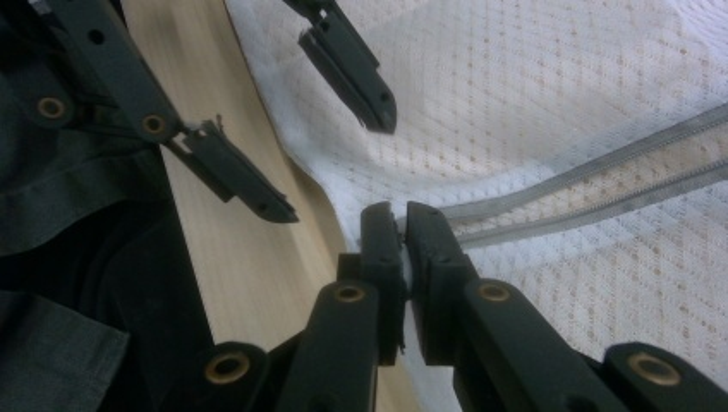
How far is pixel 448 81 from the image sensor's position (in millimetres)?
163

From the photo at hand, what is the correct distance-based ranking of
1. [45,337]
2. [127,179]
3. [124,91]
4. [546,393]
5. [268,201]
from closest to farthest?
[546,393]
[124,91]
[268,201]
[45,337]
[127,179]

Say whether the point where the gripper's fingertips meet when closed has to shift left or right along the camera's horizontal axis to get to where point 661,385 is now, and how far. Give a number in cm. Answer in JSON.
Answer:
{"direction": "right", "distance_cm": 3.1}

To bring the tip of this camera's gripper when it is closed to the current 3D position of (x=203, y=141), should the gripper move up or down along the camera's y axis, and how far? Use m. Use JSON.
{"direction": "up", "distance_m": 0.027}

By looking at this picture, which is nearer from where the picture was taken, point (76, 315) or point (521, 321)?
point (521, 321)

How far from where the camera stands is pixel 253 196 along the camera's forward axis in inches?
5.24

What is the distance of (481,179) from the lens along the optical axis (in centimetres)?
15.3

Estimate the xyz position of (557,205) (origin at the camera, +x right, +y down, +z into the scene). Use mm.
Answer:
(77, 0, 148)

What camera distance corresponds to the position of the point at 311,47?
126mm

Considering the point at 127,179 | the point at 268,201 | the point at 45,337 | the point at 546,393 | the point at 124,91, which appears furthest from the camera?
the point at 127,179

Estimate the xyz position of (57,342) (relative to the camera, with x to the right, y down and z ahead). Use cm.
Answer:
(-14.3, 6.4, 17.3)

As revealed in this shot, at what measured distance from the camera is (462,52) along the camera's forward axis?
0.165 metres

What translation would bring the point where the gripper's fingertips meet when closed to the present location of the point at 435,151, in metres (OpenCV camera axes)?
(0.022, -0.029, 0.046)

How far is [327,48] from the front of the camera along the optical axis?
12.6 cm

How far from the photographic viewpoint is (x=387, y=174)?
0.157 meters

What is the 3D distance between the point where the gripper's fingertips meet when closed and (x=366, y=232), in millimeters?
27

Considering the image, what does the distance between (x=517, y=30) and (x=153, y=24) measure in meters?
0.178

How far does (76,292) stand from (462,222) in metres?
0.192

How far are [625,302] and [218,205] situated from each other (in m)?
0.165

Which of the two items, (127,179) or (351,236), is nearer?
(351,236)

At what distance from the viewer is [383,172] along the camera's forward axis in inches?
6.21

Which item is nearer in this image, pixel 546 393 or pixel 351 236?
pixel 546 393

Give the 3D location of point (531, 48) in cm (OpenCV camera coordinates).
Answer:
(7.3, -6.8, 16.2)

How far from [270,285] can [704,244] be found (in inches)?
6.48

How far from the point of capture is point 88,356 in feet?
0.567

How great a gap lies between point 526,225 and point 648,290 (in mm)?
48

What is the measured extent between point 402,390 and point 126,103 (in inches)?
4.86
